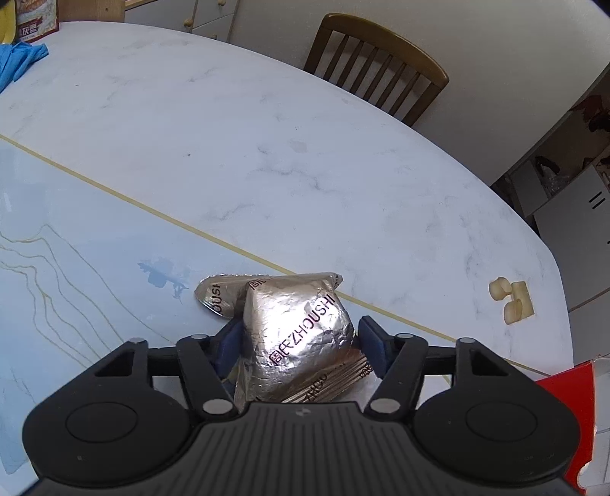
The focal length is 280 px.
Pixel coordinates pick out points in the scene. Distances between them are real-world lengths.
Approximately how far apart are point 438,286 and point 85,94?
0.429 meters

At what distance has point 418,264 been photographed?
9.97 inches

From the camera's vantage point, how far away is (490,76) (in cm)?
73.7

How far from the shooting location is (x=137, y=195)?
18.6 centimetres

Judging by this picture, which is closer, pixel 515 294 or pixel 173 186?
pixel 173 186

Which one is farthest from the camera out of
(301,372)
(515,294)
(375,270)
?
(515,294)

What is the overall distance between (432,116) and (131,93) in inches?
41.74

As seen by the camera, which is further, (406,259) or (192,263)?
(406,259)

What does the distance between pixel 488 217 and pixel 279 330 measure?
1.213 ft

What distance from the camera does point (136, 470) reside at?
0.111 ft

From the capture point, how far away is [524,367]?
24.8cm

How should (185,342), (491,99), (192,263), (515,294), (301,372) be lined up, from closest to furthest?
(185,342) → (301,372) → (192,263) → (515,294) → (491,99)

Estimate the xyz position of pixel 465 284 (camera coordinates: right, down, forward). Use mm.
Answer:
(171, 38, 267)

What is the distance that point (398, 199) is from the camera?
287 millimetres

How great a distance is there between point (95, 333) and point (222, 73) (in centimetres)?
31.6

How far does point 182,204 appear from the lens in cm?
19.7

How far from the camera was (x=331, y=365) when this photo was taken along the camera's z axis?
135 mm

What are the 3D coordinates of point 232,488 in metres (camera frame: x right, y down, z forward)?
(-0.012, 0.042, 0.035)

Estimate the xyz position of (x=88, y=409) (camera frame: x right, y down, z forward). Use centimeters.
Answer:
(-5.2, 3.9, 4.6)

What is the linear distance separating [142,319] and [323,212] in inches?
6.42

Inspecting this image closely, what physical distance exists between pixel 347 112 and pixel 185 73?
21.0 cm

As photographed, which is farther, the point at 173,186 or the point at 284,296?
the point at 173,186

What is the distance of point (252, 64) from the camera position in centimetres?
32.9
